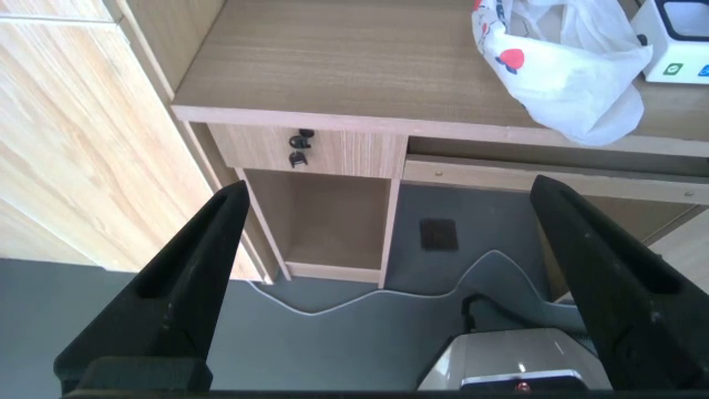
Query: The spot at [491, 258] and the spot at [681, 266]: which one is nearer to the camera?
Result: Between the spot at [491, 258] and the spot at [681, 266], the one more in the foreground is the spot at [681, 266].
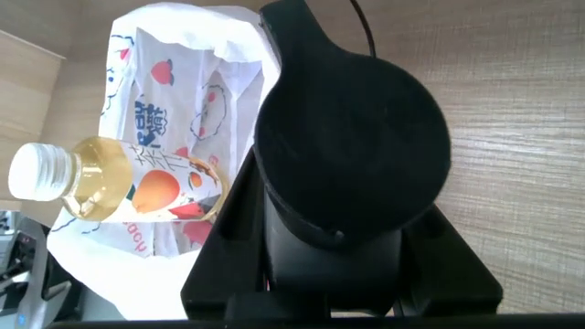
Query: The spot at [109, 249] and the spot at [487, 138]: which one is nearer to the camera?
Result: Between the spot at [109, 249] and the spot at [487, 138], the one more in the foreground is the spot at [487, 138].
